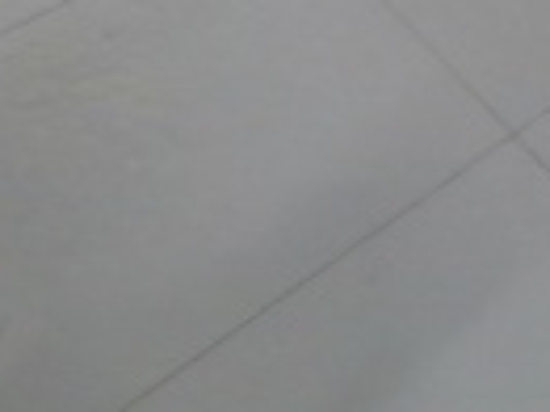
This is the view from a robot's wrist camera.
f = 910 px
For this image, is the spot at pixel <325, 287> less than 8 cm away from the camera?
no

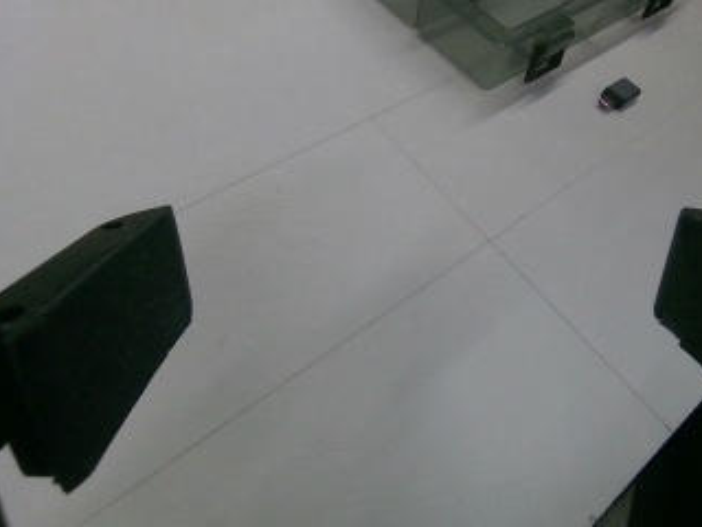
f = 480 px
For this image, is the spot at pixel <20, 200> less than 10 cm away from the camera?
no

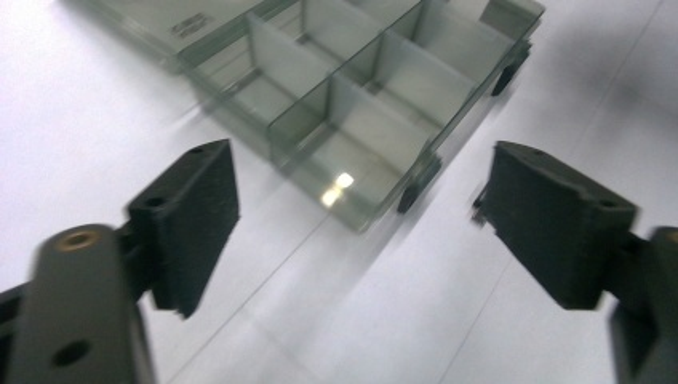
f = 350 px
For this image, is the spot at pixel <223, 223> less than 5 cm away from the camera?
no

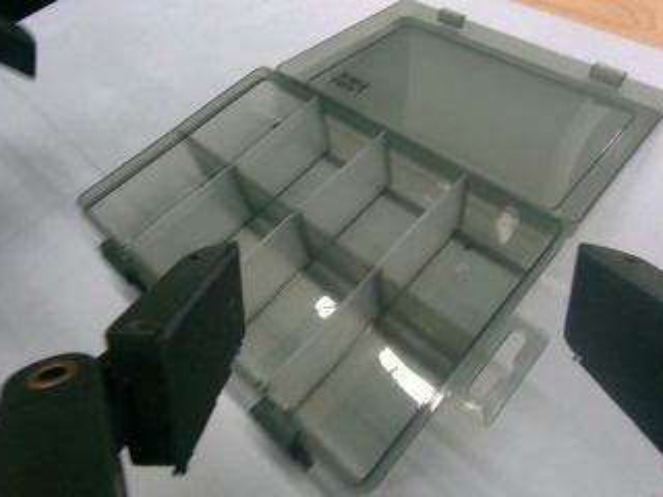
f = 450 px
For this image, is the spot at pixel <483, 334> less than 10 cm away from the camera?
no

